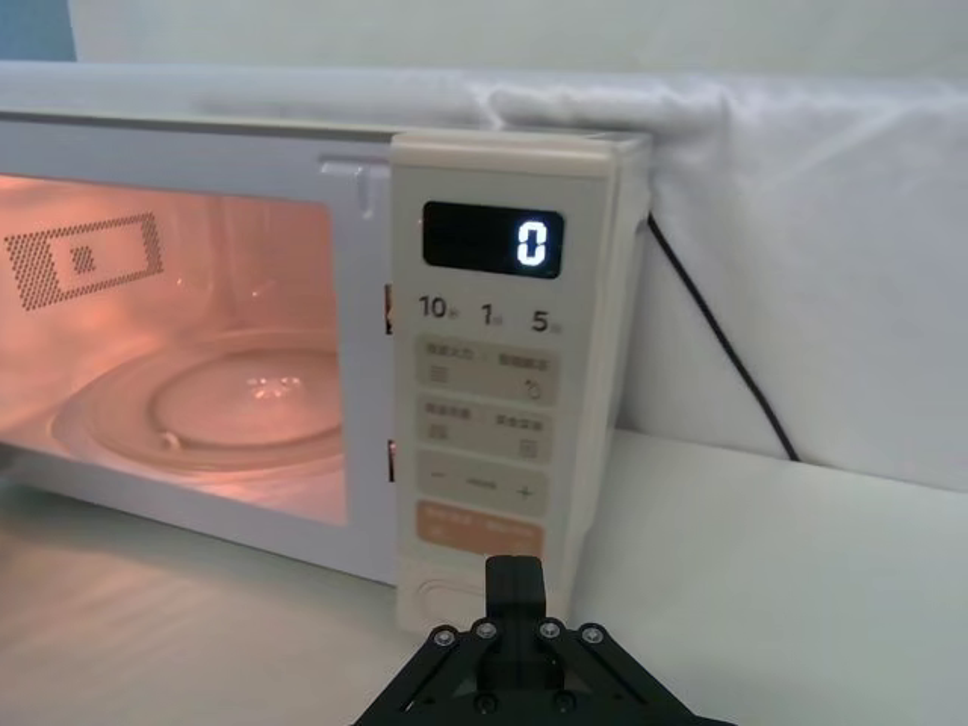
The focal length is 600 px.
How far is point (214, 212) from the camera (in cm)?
58.1
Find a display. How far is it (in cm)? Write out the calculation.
Pixel: (502, 241)
Endpoints: (424, 234), (561, 245)
Apparent span = sqrt((561 - 424)^2 + (245 - 234)^2) = 137 px
Actual span: about 5.1 cm
Distance from the camera = focal length * actual span / apparent span = 600 * 5.1 / 137 = 22.3 cm
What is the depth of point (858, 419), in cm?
47.8
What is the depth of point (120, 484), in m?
0.380
